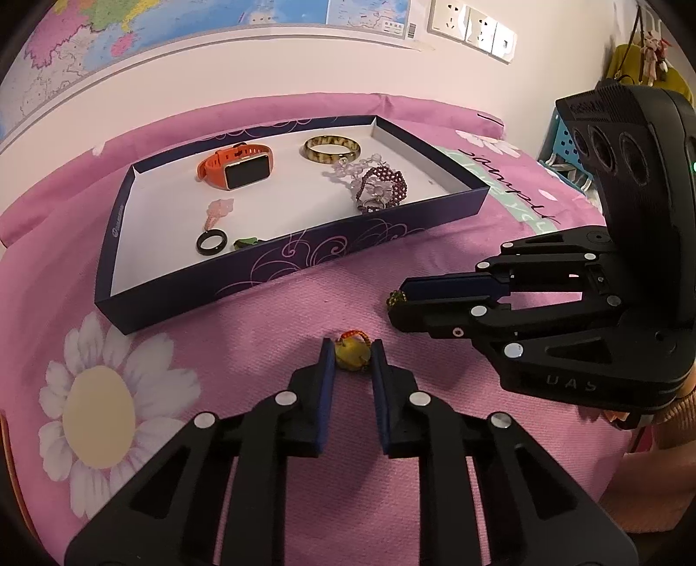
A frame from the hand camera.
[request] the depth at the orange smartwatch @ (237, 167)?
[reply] 193 millimetres
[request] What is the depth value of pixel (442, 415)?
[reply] 69 millimetres
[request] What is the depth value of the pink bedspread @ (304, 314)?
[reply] 140 millimetres
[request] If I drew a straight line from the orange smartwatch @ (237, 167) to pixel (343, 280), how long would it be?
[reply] 134 millimetres
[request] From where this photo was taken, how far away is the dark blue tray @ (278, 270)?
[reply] 148 millimetres
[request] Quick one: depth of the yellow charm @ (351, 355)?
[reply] 120 millimetres
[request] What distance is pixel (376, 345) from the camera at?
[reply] 116 millimetres
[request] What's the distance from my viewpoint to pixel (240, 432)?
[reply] 67 millimetres
